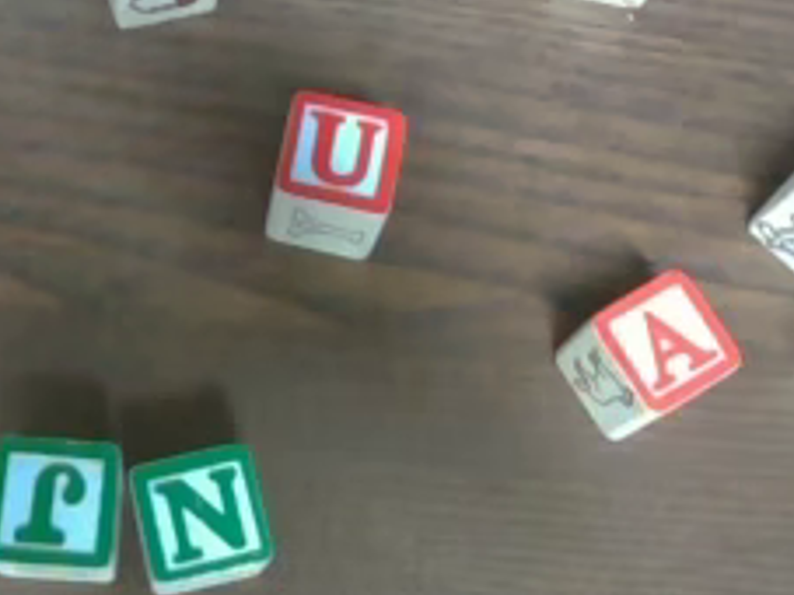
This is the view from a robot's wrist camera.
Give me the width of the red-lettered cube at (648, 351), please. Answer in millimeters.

Around 39 millimeters.

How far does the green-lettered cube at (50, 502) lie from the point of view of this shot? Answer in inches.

Around 10.5 inches.

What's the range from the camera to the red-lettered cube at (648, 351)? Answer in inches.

Around 11.3 inches.

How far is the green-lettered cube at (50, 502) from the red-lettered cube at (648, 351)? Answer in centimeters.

Around 15.3 centimeters.

